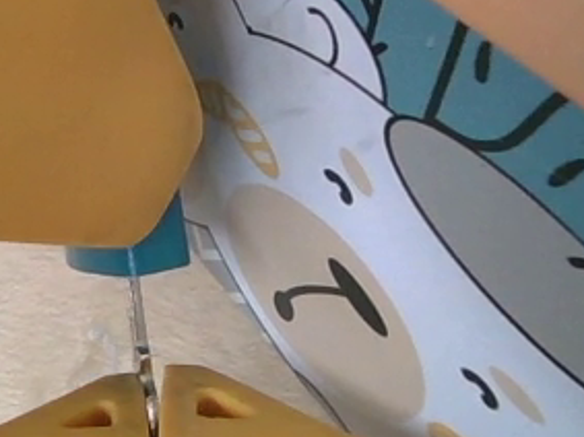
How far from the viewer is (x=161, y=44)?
0.070 meters

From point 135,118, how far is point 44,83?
1.2 centimetres

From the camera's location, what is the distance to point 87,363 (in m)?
0.153

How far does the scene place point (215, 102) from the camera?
90 mm

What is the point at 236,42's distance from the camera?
0.266 ft

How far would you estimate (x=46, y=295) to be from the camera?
0.519 ft

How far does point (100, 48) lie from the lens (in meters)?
0.063

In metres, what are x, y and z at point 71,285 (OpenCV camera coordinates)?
(-0.044, 0.013, 0.159)

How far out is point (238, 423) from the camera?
0.267 feet

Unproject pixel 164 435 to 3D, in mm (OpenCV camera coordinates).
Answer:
(-12, 20, 77)

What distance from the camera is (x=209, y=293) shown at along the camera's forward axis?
15.7 cm

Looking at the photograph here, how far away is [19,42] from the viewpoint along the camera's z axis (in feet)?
0.184

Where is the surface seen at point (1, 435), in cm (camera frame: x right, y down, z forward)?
(-2.7, 2.0, 7.5)
